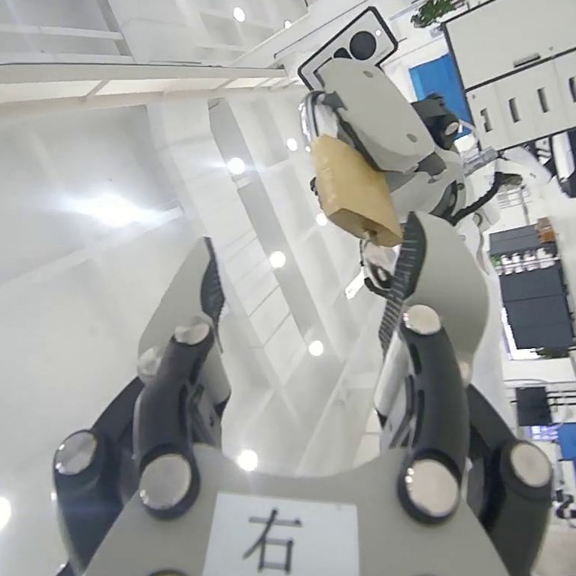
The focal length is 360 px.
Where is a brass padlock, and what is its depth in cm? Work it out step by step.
Pixel: (353, 192)
Endpoints: (335, 138), (368, 239)
Size in the image = √((368 − 335)² + (239 − 138)²) = 106 px
Actual size ≈ 4.3 cm
Distance from the camera = focal length × actual size ÷ size in the image = 360 × 4.3 ÷ 106 = 14.6 cm
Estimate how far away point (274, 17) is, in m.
5.349
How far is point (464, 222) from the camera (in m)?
0.275
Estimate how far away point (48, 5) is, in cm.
305.2
